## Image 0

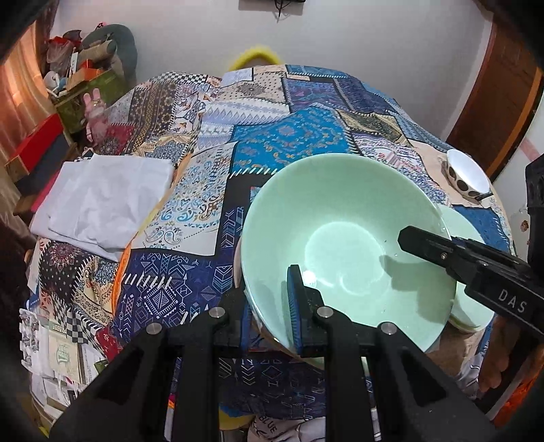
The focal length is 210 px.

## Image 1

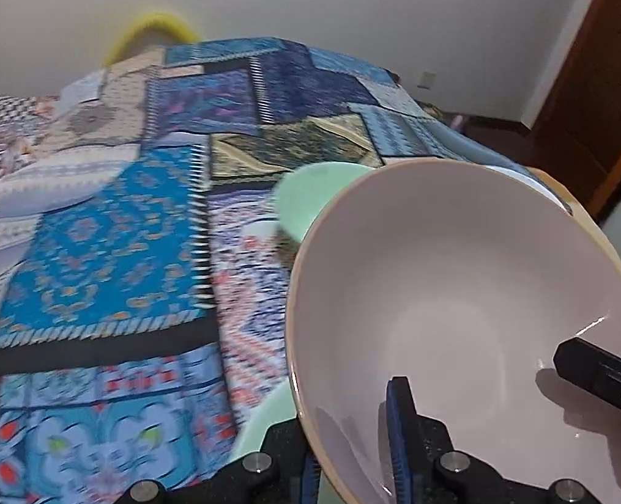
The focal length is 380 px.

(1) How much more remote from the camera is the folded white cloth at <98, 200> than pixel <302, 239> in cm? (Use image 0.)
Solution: 24.0
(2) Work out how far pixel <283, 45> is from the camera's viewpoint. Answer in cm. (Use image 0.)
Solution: 106.6
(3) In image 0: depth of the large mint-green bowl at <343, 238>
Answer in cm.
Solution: 15.3
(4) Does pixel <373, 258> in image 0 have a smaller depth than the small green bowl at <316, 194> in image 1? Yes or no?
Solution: yes
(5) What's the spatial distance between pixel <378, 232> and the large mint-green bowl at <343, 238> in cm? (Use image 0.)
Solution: 3.2
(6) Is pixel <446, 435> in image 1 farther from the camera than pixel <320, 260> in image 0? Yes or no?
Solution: no
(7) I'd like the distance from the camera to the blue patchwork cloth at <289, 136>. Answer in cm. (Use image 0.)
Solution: 35.9
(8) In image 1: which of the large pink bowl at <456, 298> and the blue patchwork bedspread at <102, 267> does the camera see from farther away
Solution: blue patchwork bedspread
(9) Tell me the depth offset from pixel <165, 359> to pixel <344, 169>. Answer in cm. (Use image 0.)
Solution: 9.0
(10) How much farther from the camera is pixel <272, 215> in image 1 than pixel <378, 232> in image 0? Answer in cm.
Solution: 20.0
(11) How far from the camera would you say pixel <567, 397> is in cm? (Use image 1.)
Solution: 12.7
